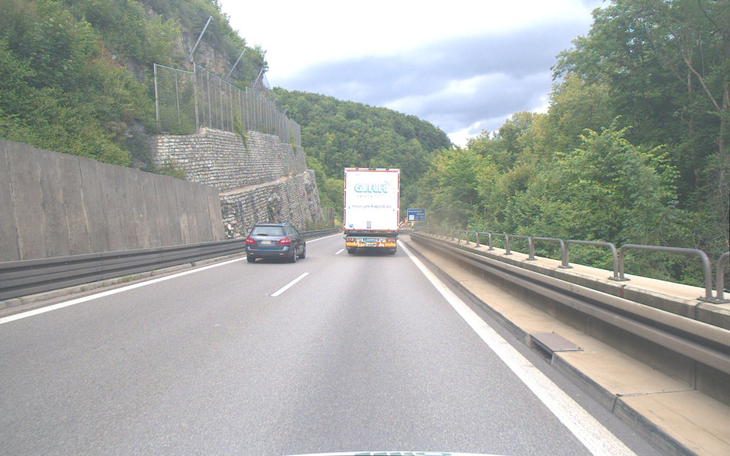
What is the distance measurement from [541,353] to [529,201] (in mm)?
22918

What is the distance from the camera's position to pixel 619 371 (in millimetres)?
5833

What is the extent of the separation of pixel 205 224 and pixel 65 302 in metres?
14.1

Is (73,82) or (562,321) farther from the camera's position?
(73,82)

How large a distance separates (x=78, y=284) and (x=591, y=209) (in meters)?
21.4

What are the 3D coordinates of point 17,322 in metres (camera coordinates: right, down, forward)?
(-5.26, 1.39, 9.14)

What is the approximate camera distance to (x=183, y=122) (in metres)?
30.5

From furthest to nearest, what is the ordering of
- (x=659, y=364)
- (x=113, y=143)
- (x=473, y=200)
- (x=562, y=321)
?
(x=473, y=200)
(x=113, y=143)
(x=562, y=321)
(x=659, y=364)

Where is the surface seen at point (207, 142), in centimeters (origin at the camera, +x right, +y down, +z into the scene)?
(-844, -402, 3177)

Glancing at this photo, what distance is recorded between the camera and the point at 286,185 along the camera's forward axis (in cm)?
5114

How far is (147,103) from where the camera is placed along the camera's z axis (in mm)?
28368

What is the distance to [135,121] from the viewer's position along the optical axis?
1045 inches

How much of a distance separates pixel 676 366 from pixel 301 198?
192 ft

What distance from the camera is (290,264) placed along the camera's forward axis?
22173mm

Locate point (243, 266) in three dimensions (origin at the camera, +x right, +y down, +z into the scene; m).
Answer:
(-4.40, 1.37, 21.08)

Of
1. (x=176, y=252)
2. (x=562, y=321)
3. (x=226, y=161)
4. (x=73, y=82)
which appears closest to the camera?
(x=562, y=321)

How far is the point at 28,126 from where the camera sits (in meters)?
19.2

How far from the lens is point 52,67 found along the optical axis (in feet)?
69.7

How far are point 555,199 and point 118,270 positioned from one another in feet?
64.9

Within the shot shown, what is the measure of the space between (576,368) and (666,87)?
33661 mm

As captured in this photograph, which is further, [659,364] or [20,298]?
[20,298]

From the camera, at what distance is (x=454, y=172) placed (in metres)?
57.6

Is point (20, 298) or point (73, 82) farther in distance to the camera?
point (73, 82)
